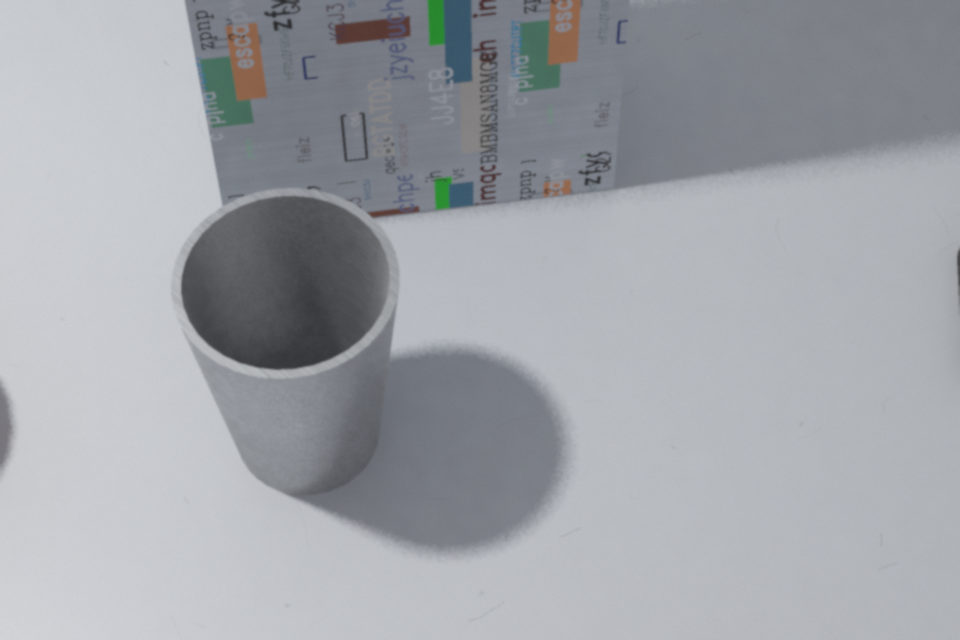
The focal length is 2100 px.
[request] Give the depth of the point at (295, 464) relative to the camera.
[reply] 0.679 m.
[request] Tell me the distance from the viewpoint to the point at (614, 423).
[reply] 0.717 m.
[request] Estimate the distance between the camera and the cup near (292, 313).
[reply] 0.699 m.
